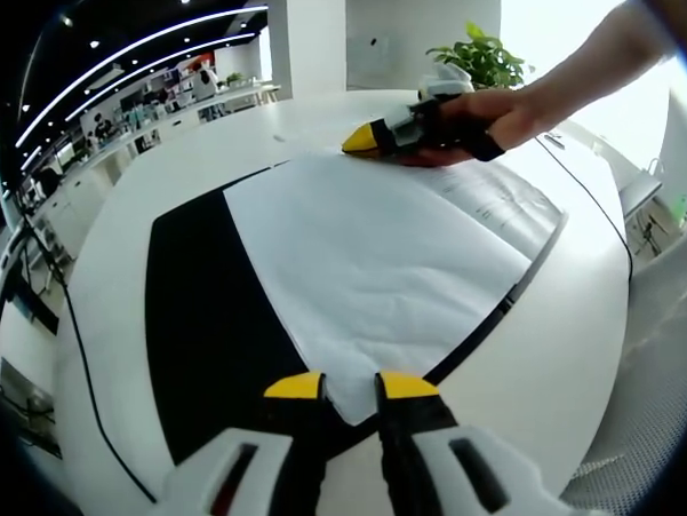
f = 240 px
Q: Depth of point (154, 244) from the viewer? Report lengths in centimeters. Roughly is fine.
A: ~21 centimeters.
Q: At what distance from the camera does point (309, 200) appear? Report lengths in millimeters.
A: ~241 millimeters.
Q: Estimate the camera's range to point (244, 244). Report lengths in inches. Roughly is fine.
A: ~8 inches.
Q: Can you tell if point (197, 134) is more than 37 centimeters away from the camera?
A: Yes.
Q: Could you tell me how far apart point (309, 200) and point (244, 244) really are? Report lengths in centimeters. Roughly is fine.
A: ~8 centimeters.
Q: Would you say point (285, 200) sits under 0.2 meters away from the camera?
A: No.
